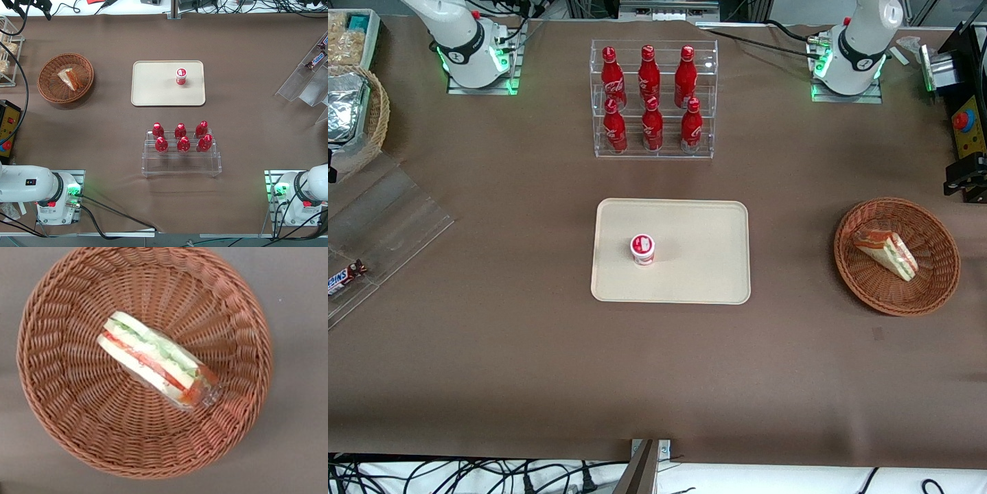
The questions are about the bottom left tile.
How far is the basket seen at (68, 406) located from the sandwich seen at (156, 359)? [centimeters] Just the number.

16.1

Give the 3D distance separating pixel (156, 295) and pixel (236, 312). [centimeters] Just the number.

9.8

the sandwich seen at (156, 359) vs the basket seen at (68, 406), which is further away

basket

How far does pixel (176, 460) lie from the point of view of this shot? [centimeters] Just the number.

54.9

camera to pixel (270, 290) distance pls
[centimeters] Just the number.

53.5

